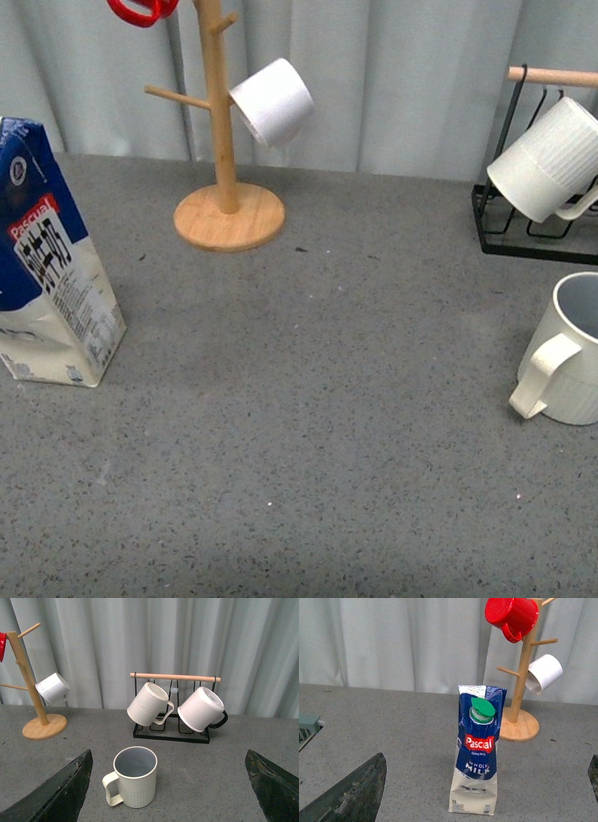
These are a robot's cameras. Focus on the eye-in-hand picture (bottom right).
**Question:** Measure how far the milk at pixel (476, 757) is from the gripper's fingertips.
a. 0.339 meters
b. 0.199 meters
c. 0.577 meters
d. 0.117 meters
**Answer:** b

